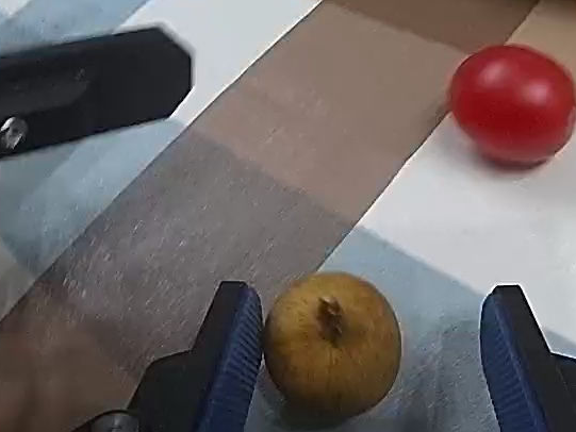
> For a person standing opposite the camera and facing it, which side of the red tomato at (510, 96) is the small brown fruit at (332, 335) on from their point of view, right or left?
Right
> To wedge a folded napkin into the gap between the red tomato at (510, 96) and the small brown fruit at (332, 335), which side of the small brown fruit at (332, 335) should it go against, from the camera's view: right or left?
Right
